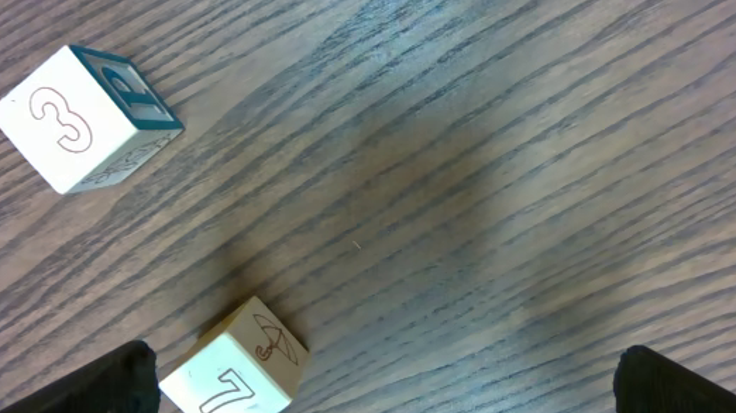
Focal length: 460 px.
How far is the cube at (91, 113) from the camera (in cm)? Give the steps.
True size ~ 4.1 cm
Edge pixels: (32, 164), (140, 73)
Apparent size = sqrt((140 - 32)**2 + (164 - 73)**2) = 141 px
Distance from the camera = focal length * true size / apparent size = 460 * 4.1 / 141 = 13.4 cm
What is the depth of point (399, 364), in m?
0.168
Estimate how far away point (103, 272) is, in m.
0.162
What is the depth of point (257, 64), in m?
0.149
